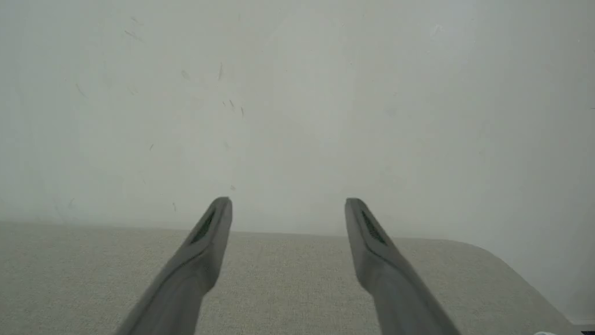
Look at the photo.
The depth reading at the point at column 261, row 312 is 12.2 in.
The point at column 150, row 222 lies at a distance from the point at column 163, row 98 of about 9.7 in.
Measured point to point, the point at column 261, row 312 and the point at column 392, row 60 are 18.5 in apart.
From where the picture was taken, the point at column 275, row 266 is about 15.7 in away.
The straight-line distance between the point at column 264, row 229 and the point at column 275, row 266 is 7.5 in.
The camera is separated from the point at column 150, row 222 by 22.2 in.
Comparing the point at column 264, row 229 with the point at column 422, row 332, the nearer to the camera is the point at column 422, row 332.
